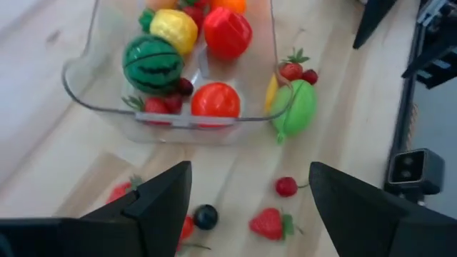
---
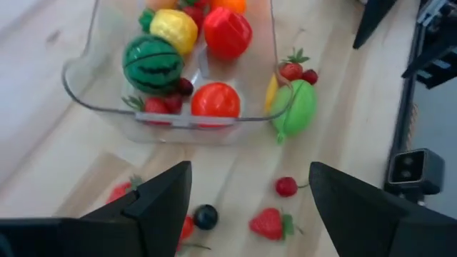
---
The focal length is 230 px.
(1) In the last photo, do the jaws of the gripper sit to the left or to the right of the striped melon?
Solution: right
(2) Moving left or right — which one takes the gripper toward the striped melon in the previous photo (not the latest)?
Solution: left
